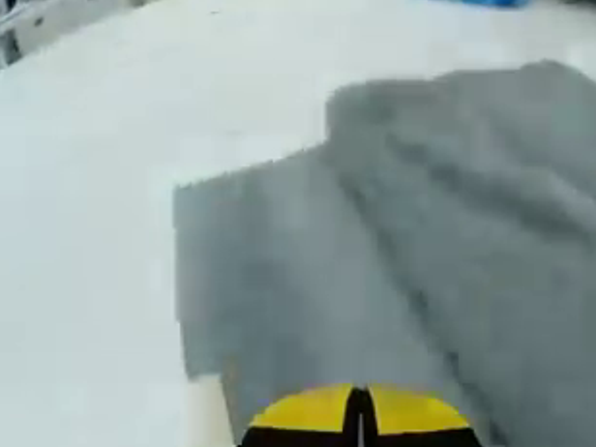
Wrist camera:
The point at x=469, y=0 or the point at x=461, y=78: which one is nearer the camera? the point at x=461, y=78
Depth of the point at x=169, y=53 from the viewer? 513 mm
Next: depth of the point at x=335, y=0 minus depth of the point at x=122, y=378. 376 mm
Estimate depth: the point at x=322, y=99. 326 mm
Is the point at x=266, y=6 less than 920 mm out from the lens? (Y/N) Y
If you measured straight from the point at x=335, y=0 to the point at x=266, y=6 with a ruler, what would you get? 116 mm
